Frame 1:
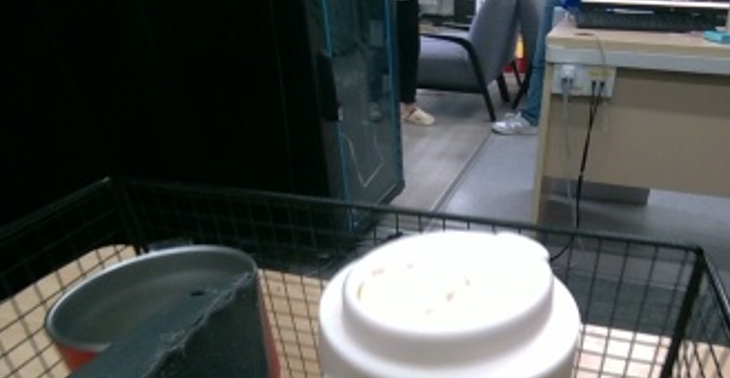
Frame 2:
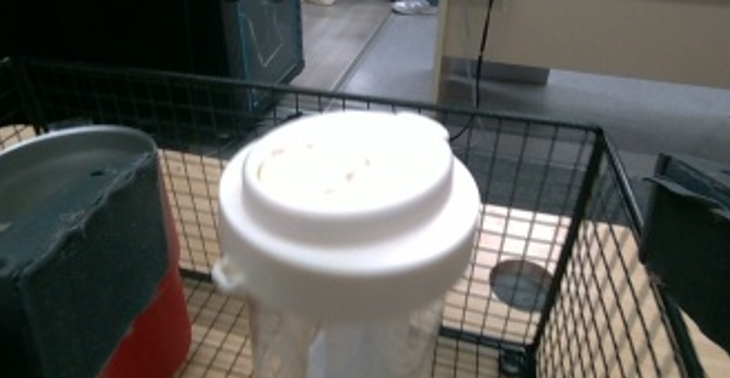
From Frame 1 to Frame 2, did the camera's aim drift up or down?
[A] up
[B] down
B
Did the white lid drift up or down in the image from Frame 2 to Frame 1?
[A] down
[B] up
A
